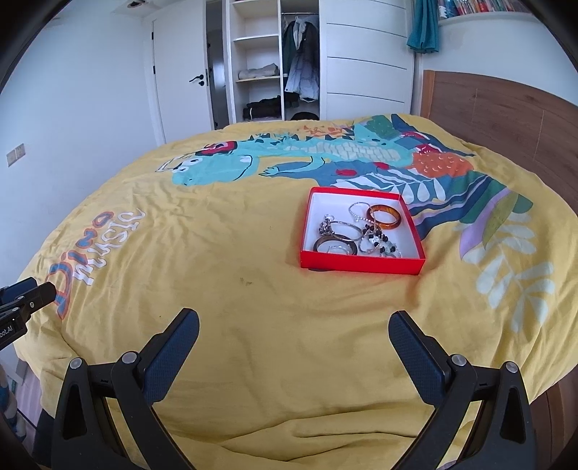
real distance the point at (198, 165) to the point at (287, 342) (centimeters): 73.0
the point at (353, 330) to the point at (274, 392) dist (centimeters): 12.3
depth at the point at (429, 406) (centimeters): 17.3
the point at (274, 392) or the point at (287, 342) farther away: point at (287, 342)
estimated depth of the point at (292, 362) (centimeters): 23.6
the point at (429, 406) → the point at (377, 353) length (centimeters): 10.2
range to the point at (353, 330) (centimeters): 26.1
